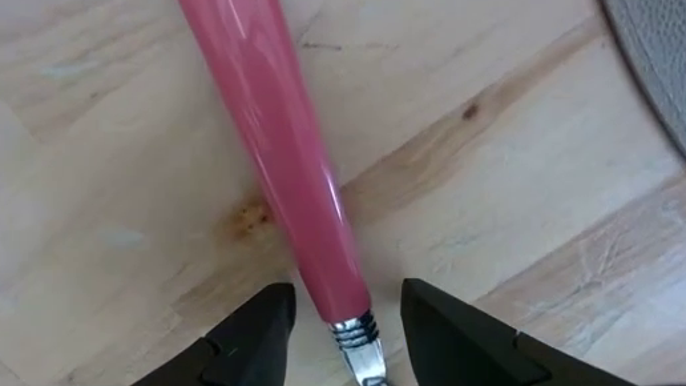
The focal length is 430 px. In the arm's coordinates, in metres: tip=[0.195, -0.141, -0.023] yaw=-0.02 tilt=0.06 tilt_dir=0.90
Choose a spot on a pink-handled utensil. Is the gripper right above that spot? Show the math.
Pink-handled utensil: pixel (269, 133)
Spot straight below the gripper: (340, 294)
Error right in the picture ≈ -0.017 m
Error up in the picture ≈ 0.042 m
Picture right, in the arm's axes = (cos(yaw), sin(yaw)) = (cos(-0.02), sin(-0.02)) = (1.000, -0.020)
Picture up, in the arm's axes = (-sin(yaw), cos(yaw)) = (0.020, 1.000)
Move = error right × picture right + error up × picture up = -0.017 × (1.000, -0.020) + 0.042 × (0.020, 1.000) = (-0.016, 0.042) m
Goal = tip + move = (0.195, -0.141) + (-0.016, 0.042) = (0.179, -0.099) m
Distance to move = √((-0.016)² + 0.042²) = 0.045 m
Lined up (within 0.02 m)? 0.045 ≥ 0.02, so no
